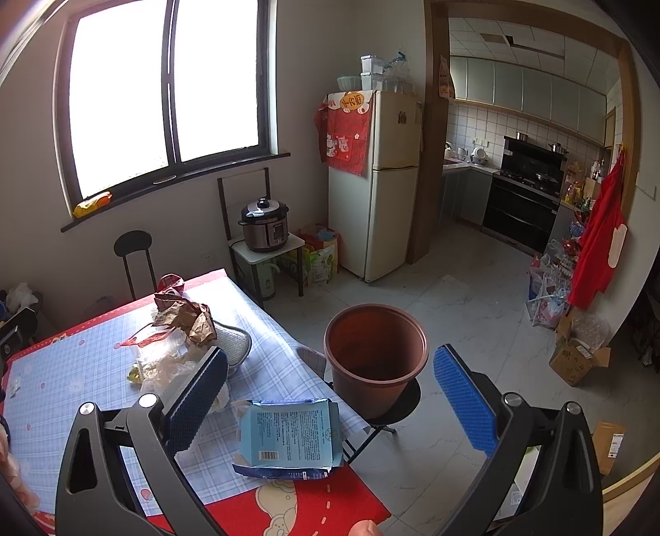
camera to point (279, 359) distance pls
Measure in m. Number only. 0.48
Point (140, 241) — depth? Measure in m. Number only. 1.05
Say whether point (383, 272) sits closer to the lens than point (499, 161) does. Yes.
